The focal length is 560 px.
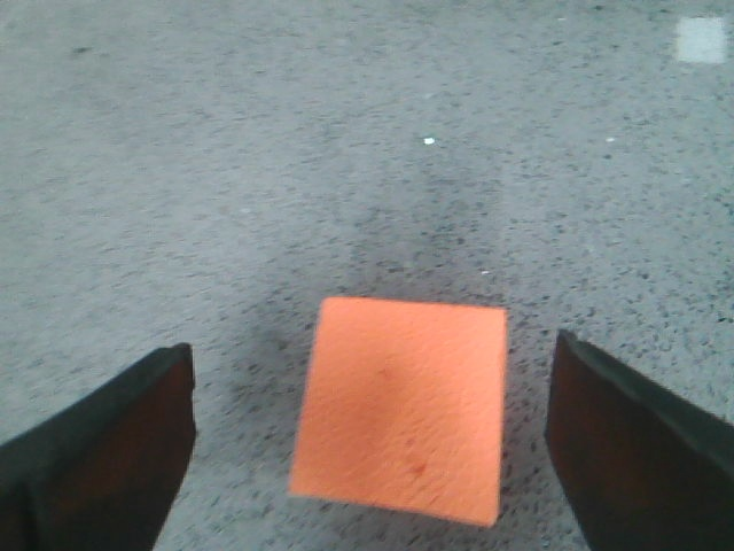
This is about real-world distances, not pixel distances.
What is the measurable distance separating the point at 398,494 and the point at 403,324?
48 millimetres

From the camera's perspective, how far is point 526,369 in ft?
0.729

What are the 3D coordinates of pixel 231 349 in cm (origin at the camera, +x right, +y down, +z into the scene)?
(-6.2, 4.5, 25.5)

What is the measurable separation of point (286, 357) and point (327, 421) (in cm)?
8.2

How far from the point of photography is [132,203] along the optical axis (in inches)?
11.86

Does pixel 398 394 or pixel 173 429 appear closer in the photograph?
pixel 173 429

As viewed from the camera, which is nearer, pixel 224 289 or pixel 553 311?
pixel 553 311

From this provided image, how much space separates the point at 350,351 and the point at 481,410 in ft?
0.142

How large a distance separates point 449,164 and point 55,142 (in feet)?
0.761

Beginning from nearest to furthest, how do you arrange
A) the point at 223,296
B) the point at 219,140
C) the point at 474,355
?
the point at 474,355 < the point at 223,296 < the point at 219,140

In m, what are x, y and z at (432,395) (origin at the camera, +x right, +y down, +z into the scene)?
(0.019, 0.043, 0.166)

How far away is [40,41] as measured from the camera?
37.1cm

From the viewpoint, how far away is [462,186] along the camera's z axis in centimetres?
25.9

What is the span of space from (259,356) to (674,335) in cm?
16.9

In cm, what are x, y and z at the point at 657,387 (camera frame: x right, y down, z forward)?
(4.3, 2.1, 8.5)

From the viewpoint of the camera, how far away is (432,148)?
0.886 feet

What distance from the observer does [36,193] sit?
1.052ft

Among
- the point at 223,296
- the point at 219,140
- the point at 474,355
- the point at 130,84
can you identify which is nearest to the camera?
the point at 474,355

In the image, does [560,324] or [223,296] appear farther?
[223,296]

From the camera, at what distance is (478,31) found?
11.43 inches

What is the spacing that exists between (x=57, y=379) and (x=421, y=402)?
7.69 inches

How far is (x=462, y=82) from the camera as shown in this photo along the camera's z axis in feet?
0.921

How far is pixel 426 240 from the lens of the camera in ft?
0.830
